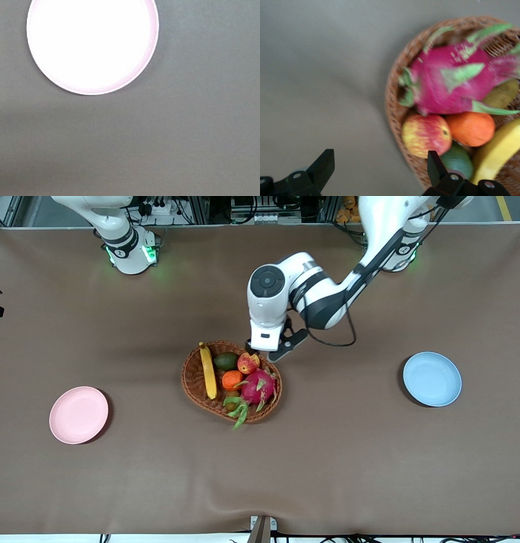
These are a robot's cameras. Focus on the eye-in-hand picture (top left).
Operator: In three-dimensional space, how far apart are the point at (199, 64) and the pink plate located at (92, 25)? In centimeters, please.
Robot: 17.7 centimeters
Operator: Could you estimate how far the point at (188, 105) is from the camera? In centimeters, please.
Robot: 62.0 centimeters
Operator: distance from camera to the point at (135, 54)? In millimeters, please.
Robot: 588 millimeters
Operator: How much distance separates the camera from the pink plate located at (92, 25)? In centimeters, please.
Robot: 58.0 centimeters
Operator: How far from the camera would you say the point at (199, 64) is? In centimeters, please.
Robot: 61.3 centimeters
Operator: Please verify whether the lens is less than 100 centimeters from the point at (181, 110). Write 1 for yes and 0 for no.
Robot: 1
